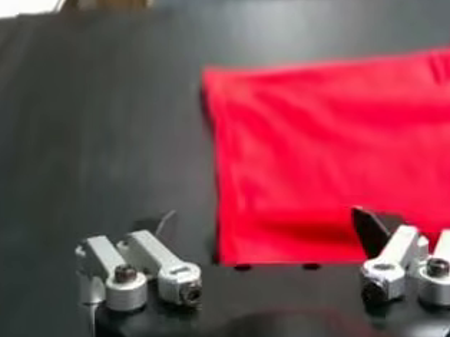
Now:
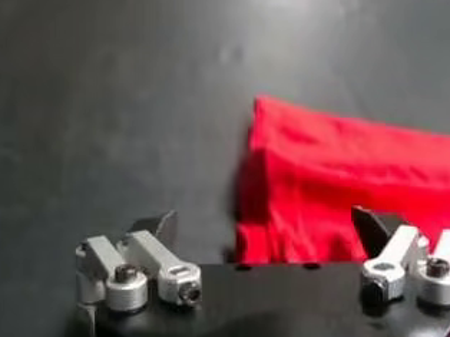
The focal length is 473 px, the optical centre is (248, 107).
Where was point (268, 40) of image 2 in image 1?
[232, 66]
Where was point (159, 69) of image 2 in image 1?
[147, 107]
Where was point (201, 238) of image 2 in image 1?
[187, 219]
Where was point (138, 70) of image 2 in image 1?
[131, 111]
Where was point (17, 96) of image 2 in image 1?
[45, 147]
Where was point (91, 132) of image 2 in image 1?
[101, 163]
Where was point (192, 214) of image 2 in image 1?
[180, 205]
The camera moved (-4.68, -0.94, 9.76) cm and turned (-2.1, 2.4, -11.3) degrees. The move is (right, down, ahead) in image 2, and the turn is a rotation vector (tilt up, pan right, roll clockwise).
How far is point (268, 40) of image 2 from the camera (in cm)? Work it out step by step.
Match in image 1: (232, 66)
Lens distortion: small
Corrected for the turn = (232, 66) rotated by (2.1, -2.4, 11.3) degrees = (222, 44)
Shift in x = 222 - 268 = -46 px
Pixels from centre = 222 - 248 = -26 px
Depth = (focal length × move right - pixels from centre × move ahead) / shift = (473 × (-4.68) - (-26) × 9.76) / (-46) = (-2213.64 - (-253.76)) / (-46) = -1959.88 / (-46) = 42.6 cm
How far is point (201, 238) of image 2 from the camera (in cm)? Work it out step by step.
Match in image 1: (187, 219)
Lens distortion: small
Corrected for the turn = (187, 219) rotated by (2.1, -2.4, 11.3) degrees = (148, 186)
Shift in x = 148 - 201 = -53 px
Pixels from centre = 148 - 248 = -100 px
Depth = (focal length × move right - pixels from centre × move ahead) / shift = (473 × (-4.68) - (-100) × 9.76) / (-53) = (-2213.64 - (-976)) / (-53) = -1237.64 / (-53) = 23.4 cm
